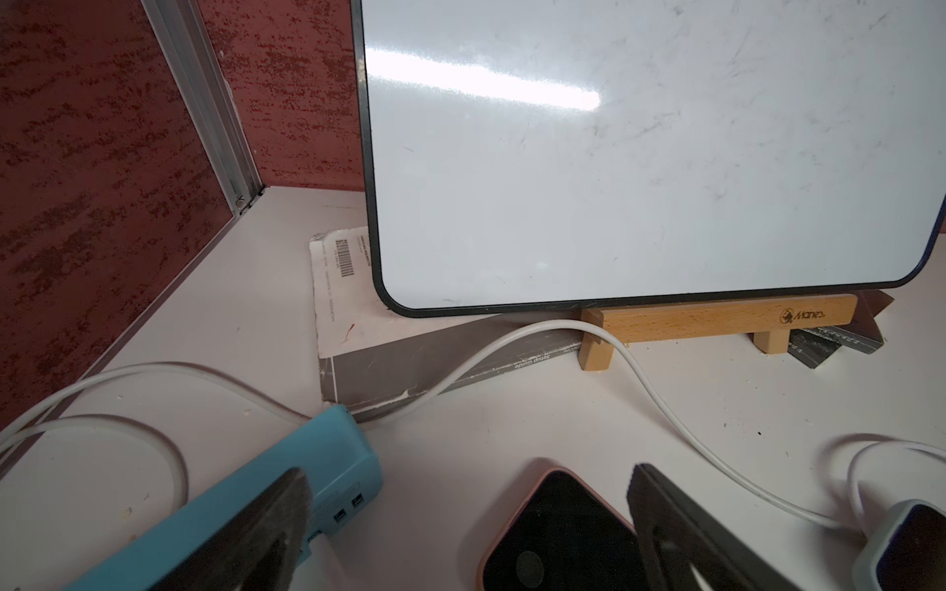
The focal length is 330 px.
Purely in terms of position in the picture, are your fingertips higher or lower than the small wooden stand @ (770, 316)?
lower
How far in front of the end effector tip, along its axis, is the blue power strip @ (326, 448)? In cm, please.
4.1 centimeters
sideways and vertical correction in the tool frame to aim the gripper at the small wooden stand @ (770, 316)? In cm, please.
right 20.2 centimeters, down 2.6 centimeters
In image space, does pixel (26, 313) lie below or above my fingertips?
above
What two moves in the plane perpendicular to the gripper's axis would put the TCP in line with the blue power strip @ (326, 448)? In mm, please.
left 64 millimeters, down 38 millimeters
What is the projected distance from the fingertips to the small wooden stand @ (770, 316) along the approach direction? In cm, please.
12.9 centimeters
